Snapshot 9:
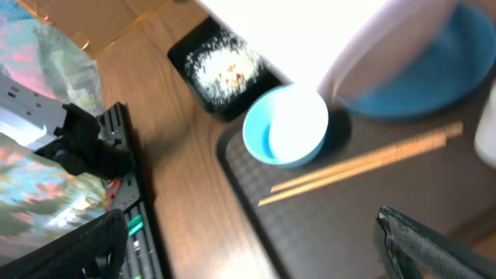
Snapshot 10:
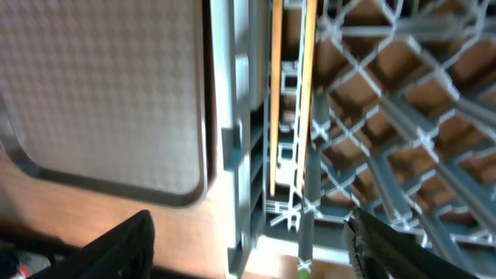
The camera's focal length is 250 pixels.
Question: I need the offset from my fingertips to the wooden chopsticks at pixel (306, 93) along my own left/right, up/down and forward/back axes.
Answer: Right by 1.9 inches, up by 0.7 inches, forward by 5.2 inches.

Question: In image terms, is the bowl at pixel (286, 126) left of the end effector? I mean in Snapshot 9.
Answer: No.

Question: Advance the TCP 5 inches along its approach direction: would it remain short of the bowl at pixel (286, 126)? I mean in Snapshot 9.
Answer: Yes.

